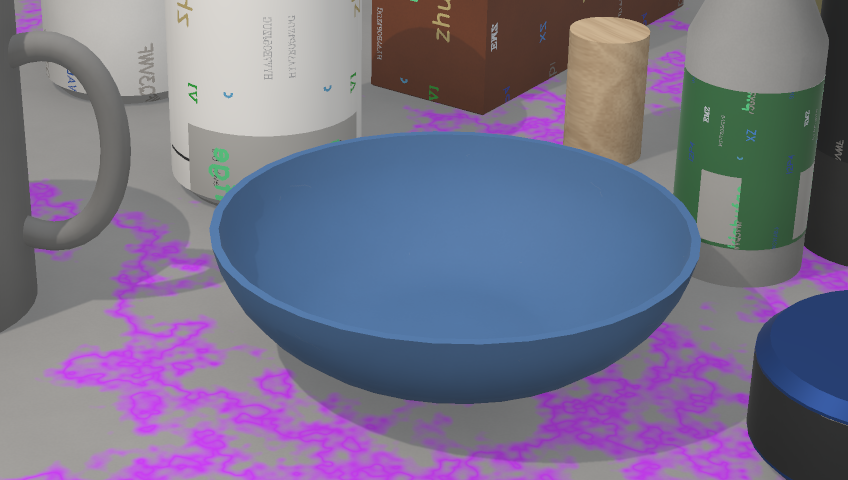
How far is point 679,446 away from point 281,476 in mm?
122

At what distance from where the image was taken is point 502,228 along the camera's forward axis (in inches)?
25.70

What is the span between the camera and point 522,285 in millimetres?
638

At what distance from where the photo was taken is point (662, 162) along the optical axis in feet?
2.463

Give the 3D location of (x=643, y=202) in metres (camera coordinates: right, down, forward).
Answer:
(0.075, -0.013, 0.624)

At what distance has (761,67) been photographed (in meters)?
0.614

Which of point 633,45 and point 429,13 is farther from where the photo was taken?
point 429,13

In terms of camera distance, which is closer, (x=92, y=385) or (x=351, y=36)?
(x=92, y=385)

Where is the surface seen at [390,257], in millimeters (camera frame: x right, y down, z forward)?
(-12, 6, 646)

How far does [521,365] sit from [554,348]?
0.035 ft

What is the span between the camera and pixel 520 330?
61.0cm

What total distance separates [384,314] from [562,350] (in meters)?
0.105

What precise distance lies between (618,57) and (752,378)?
0.688ft

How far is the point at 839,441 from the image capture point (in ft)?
1.685

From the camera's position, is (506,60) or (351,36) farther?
(506,60)

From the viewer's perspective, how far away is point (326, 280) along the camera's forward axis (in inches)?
24.74

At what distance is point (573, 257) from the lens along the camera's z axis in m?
0.637
